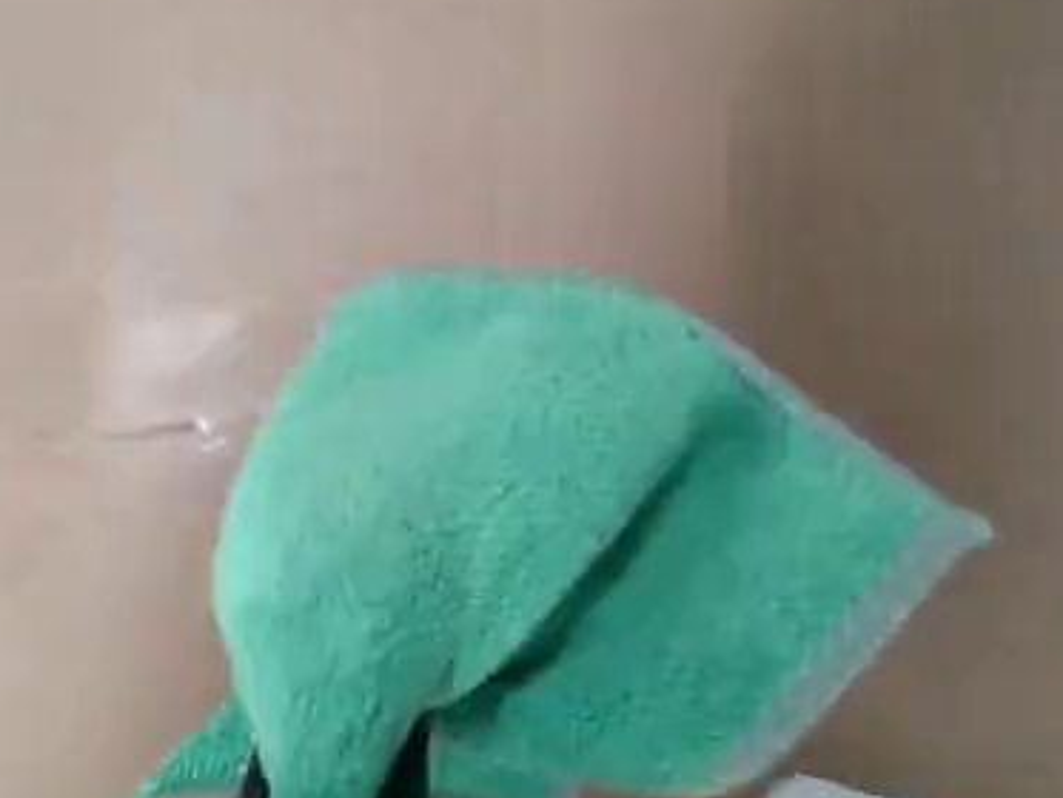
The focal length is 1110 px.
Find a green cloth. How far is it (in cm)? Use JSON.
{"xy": [531, 517], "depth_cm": 15.0}
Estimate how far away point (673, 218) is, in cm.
32.5
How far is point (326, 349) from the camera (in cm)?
17.7
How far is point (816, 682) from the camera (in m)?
0.165
